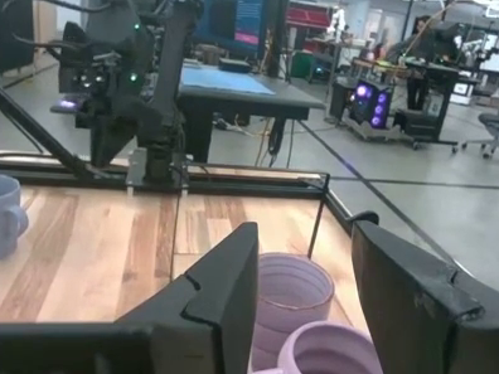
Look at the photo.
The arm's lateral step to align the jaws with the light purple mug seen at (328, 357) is 3.8 centimeters to the right.
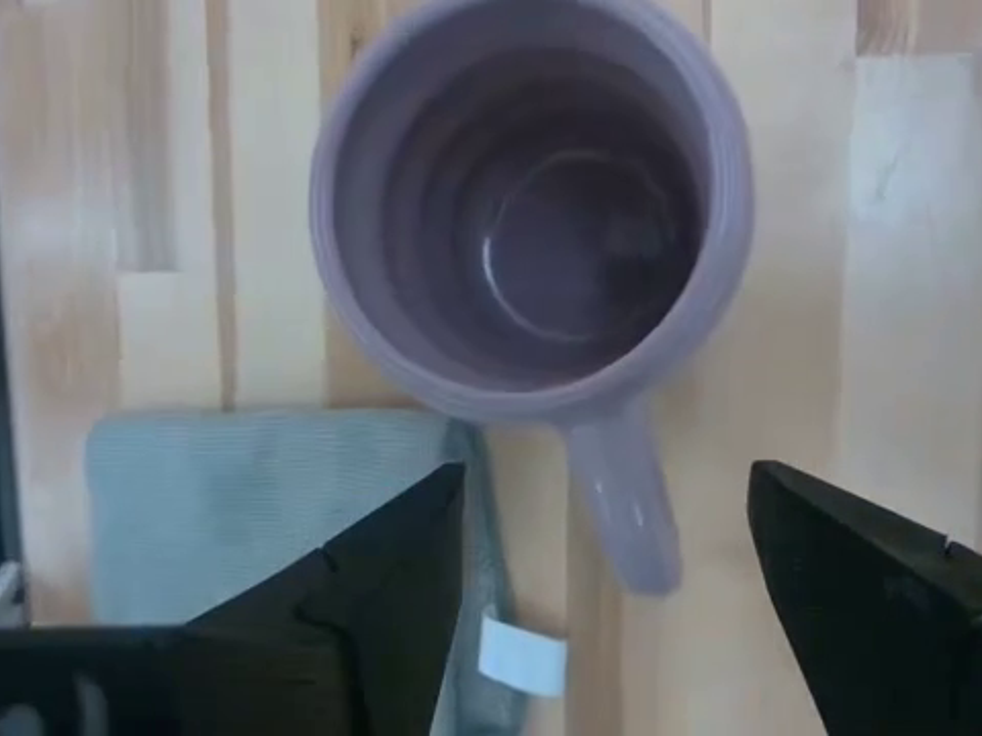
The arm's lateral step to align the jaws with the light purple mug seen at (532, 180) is 1.5 centimeters to the left.
